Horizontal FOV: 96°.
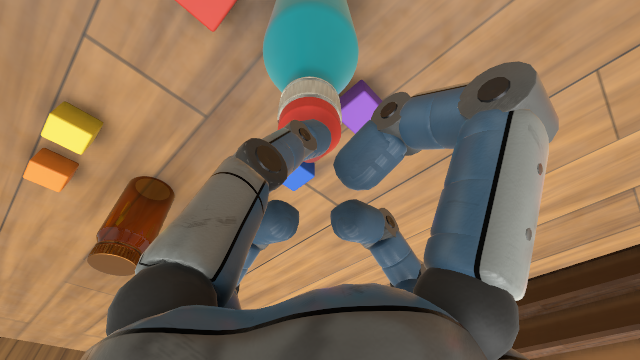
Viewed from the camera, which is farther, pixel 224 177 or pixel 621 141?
pixel 621 141

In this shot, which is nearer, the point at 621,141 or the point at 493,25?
the point at 493,25

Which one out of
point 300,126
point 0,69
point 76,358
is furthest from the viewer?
point 76,358

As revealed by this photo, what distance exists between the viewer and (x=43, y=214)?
50.3 centimetres

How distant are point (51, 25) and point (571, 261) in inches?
37.70

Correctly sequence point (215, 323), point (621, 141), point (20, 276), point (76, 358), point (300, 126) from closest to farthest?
point (215, 323) < point (300, 126) < point (621, 141) < point (20, 276) < point (76, 358)

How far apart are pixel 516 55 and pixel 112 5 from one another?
418 mm

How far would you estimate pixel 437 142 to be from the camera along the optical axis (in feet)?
0.238

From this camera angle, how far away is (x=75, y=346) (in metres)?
1.022

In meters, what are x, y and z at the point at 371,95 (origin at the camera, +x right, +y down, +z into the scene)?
(0.057, -0.094, 0.326)

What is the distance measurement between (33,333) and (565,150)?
1453 mm

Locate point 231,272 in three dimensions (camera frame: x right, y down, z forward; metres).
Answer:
(-0.016, 0.017, 0.053)

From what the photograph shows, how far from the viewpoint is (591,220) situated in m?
0.539

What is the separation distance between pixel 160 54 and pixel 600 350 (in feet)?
6.588

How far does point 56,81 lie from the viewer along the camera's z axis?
334 mm

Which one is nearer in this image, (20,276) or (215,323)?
(215,323)

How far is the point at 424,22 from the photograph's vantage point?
29.5 centimetres

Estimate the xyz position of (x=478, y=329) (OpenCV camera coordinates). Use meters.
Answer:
(0.023, 0.021, 0.042)

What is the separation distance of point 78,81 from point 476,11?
0.437 metres

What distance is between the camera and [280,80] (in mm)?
182

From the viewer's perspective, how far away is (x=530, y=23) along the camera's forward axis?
0.976 ft

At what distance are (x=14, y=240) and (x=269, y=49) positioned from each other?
2.263 ft

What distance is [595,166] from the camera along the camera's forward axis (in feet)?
1.448
